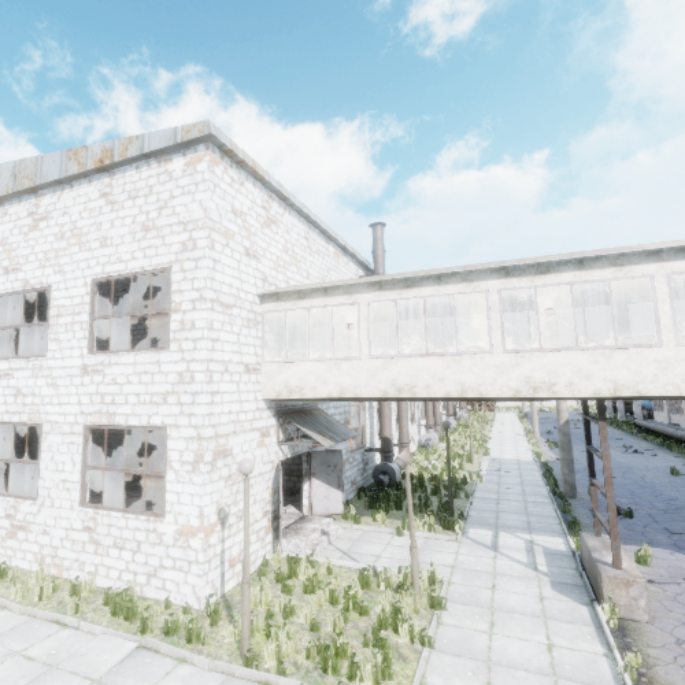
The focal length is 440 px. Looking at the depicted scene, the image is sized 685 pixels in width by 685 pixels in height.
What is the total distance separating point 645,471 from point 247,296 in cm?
2417

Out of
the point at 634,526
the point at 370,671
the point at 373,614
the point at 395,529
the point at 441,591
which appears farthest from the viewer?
the point at 634,526

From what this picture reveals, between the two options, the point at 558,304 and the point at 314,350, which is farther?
the point at 314,350

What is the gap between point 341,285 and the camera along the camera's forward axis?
12.0 m

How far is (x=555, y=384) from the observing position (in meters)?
10.1

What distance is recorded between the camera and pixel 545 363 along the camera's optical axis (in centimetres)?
1022

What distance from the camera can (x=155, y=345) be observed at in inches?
882

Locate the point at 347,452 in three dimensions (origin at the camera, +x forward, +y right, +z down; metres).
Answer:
(19.17, 0.13, 4.71)

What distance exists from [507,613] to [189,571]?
22.7ft

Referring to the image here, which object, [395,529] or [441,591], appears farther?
[395,529]

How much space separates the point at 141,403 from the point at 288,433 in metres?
4.86

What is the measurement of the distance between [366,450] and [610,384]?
526 inches

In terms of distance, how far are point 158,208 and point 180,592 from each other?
9313 millimetres

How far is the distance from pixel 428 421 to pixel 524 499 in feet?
48.9

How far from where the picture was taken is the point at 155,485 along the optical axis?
19825 millimetres

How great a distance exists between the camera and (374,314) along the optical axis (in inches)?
601

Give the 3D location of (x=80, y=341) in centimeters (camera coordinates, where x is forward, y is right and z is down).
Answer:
(1161, -730, -3)

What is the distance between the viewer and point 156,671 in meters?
7.55

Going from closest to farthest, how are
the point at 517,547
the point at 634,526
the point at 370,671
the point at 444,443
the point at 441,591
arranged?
the point at 370,671
the point at 441,591
the point at 517,547
the point at 634,526
the point at 444,443

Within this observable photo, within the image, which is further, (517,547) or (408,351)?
(408,351)

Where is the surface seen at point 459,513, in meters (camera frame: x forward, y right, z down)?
(17.21, 4.33, 6.37)

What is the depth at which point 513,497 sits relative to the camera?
19.5 meters

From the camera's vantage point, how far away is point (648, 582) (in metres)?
11.5
